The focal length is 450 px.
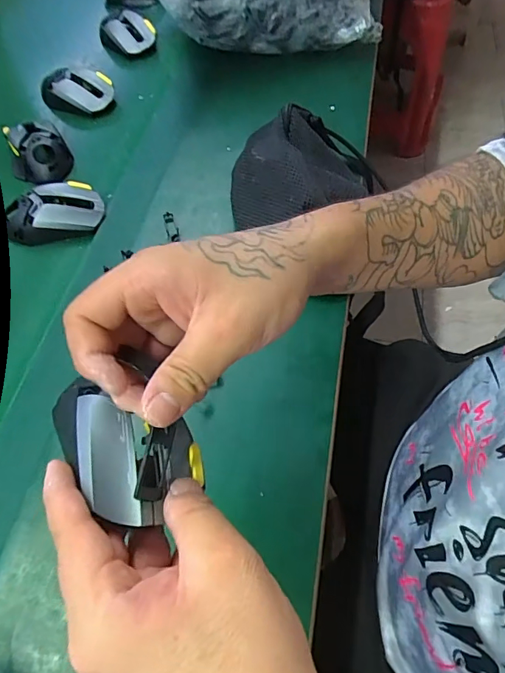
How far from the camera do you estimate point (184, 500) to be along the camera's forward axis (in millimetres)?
223

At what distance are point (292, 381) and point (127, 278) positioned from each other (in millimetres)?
258

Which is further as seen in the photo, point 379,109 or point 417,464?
point 379,109

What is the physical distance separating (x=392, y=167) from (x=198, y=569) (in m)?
1.654

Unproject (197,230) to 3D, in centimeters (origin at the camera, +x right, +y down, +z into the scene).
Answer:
(-6.4, -12.4, 53.3)

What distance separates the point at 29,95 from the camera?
2.717 ft

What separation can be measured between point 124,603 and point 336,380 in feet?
1.021

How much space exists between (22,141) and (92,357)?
463 mm

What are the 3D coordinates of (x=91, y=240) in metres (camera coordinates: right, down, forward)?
(-0.188, -0.113, 0.533)

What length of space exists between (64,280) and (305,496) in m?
0.344

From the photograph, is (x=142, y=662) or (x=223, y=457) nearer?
(x=142, y=662)

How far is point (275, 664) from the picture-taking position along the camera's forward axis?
17.0 centimetres

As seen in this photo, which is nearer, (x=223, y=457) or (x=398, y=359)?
(x=223, y=457)

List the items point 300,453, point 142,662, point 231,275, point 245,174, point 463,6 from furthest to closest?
point 463,6, point 245,174, point 300,453, point 231,275, point 142,662

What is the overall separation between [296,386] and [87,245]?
29.6 cm

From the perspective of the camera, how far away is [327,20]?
0.646 m

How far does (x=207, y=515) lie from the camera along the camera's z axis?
21.1 cm

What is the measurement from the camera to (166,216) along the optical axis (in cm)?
52.8

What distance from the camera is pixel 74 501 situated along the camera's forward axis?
0.212 meters

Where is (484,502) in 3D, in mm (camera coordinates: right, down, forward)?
(145, 104, 283)

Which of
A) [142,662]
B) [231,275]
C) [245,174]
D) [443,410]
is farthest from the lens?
[245,174]

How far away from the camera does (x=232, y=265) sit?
222 mm

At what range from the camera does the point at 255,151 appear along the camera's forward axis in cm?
49.9
